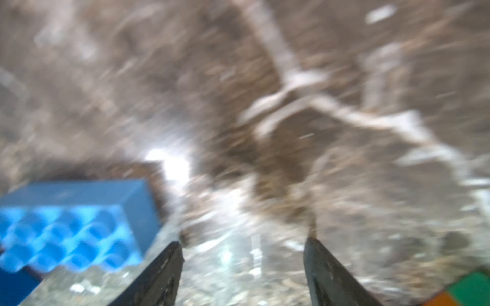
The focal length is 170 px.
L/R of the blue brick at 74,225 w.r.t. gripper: left
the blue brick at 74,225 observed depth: 71 millimetres
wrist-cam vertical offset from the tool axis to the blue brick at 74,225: up 31 millimetres
